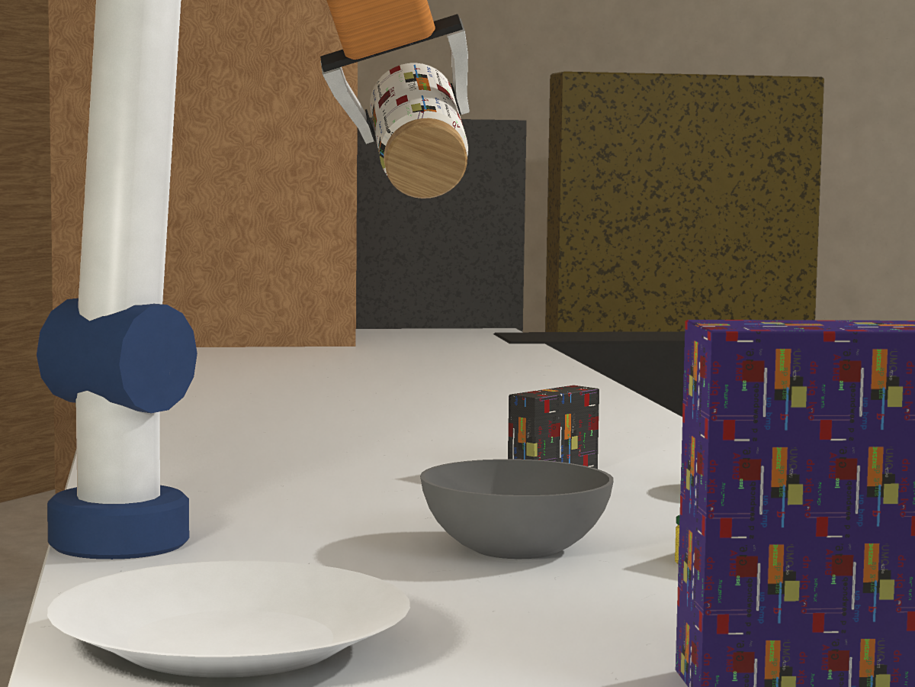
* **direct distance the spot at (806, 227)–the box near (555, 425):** 2.43 meters
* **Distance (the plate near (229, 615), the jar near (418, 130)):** 0.52 meters
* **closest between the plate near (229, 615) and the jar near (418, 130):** the plate
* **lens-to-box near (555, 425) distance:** 1.47 meters
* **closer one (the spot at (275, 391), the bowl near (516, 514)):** the bowl near (516, 514)
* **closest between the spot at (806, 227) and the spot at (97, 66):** the spot at (97, 66)
